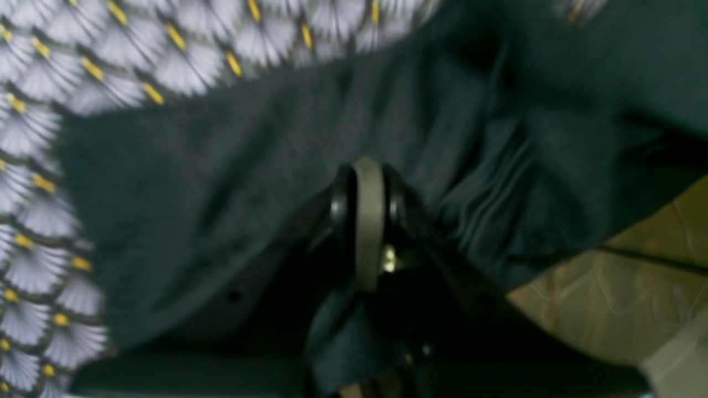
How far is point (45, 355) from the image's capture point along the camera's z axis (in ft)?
0.415

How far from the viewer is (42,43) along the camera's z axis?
0.121 meters

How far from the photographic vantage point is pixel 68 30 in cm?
12.2

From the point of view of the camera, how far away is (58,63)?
0.402 feet

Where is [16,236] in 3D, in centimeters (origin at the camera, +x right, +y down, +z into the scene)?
(-14.3, 1.5, 12.3)

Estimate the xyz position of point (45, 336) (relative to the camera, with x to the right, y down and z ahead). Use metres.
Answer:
(-0.135, 0.058, 0.126)

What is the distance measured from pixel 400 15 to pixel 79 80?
0.142m

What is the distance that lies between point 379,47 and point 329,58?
0.023m

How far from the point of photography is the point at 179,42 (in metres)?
0.129

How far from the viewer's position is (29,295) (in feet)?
0.408

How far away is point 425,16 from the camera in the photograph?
13.7 cm

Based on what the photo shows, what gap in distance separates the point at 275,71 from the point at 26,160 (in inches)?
4.28

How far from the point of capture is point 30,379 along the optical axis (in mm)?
126

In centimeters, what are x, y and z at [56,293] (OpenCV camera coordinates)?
(-12.9, 3.9, 12.6)

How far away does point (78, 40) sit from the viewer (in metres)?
0.123

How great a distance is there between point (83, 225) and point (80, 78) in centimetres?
6.2

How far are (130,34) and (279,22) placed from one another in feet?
0.204
